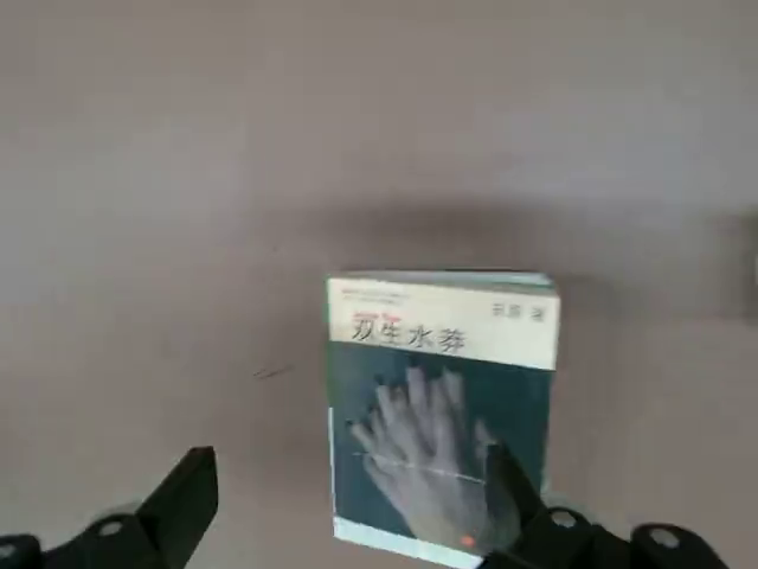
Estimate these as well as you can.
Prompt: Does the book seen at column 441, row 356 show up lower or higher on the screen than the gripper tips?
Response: Higher

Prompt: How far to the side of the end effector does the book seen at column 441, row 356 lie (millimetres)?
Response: Right: 52 mm

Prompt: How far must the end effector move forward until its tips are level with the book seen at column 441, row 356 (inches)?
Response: 7.0 in

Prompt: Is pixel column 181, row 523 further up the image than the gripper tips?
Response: No

